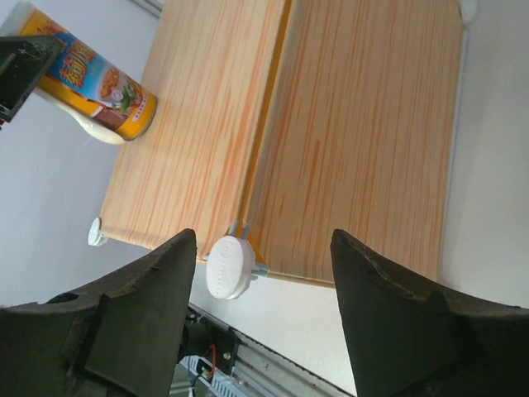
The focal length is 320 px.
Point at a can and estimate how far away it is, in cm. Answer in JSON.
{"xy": [81, 78], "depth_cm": 30.5}
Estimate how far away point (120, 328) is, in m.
0.070
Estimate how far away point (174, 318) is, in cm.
11.2
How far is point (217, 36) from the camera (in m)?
0.288
